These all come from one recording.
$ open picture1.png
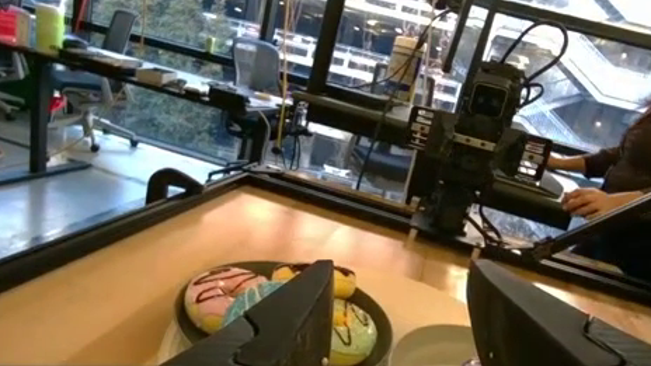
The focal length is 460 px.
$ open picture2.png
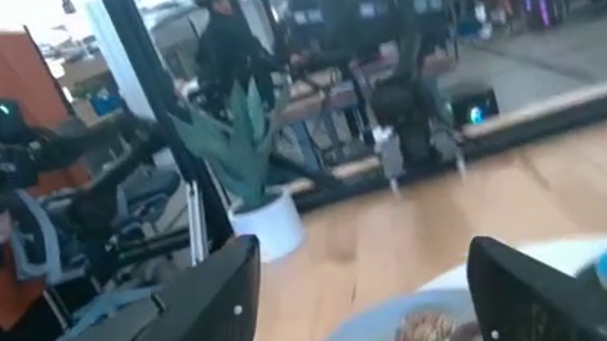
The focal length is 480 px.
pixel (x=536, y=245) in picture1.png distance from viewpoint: 730 millimeters
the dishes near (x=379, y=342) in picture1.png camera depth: 404 millimeters
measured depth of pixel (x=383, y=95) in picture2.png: 727 millimeters
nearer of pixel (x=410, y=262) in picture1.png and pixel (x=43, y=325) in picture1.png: pixel (x=43, y=325) in picture1.png
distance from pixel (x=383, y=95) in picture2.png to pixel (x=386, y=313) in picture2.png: 390 millimeters
